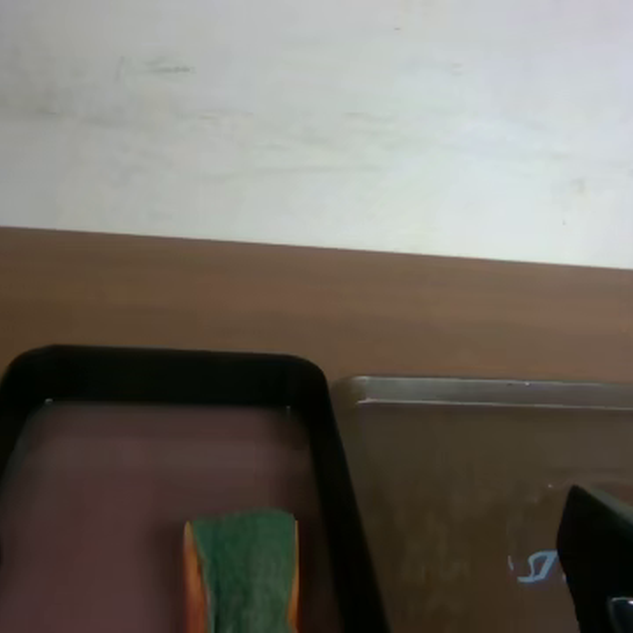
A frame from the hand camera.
How far do I shift left or right to line up with the wet small tray seen at [470, 451]? Roughly is fine. Say it as you would aloud.
Twelve centimetres to the right.
How much does the wrist need to advance for the fingertips to be even with the sponge seen at [240, 545]? Roughly is fine. Say it as you would aloud.
Eleven centimetres.
What lateral offset separates the sponge seen at [240, 545] from the gripper's fingertips? Roughly is fine. Say it as you would aloud.
Two centimetres to the left.
Robot, how far forward along the approach axis is the wet small tray seen at [470, 451] from your fingertips? Roughly is fine. Say it as you would aloud.
Twenty-two centimetres.
